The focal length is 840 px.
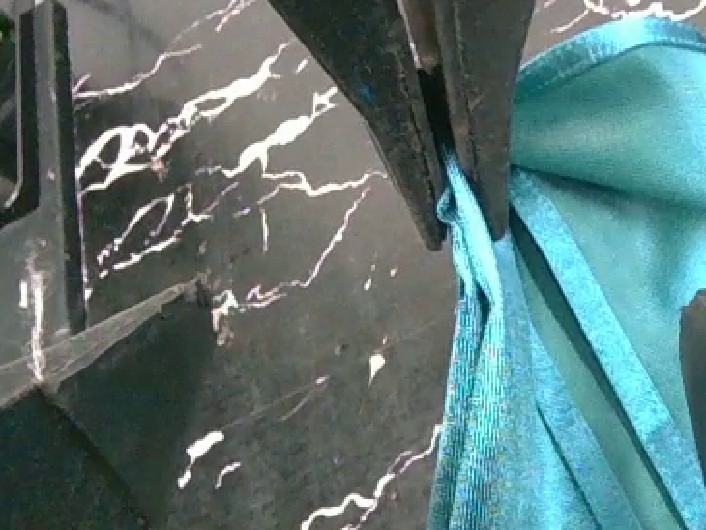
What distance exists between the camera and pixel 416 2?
12.0 centimetres

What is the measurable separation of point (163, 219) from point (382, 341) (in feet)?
0.352

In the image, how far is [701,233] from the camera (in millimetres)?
191

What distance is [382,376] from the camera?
0.239 m

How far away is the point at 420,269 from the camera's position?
0.247 metres

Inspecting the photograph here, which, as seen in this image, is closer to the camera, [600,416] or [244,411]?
[600,416]

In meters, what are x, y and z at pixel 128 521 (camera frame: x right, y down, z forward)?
(-0.030, 0.035, 0.123)

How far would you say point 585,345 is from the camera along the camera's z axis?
0.200 meters

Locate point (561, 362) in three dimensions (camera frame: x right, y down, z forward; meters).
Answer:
(0.051, 0.024, 0.202)

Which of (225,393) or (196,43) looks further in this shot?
(196,43)

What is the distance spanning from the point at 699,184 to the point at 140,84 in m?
0.240

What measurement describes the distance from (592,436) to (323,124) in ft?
0.483

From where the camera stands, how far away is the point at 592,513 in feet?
0.612

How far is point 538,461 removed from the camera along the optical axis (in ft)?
0.628

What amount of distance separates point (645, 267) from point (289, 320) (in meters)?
0.112

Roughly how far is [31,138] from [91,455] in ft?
0.942

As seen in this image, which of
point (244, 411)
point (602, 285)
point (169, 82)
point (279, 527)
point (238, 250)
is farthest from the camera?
point (169, 82)

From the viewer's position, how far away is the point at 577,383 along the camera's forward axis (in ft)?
0.651

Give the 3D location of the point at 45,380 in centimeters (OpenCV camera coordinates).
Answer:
(-3.5, 1.3, 10.5)

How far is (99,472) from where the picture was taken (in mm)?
114

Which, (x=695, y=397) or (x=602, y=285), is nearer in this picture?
(x=695, y=397)

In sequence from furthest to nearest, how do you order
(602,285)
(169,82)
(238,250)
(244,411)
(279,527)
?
(169,82), (238,250), (244,411), (279,527), (602,285)

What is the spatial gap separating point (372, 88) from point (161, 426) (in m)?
0.060
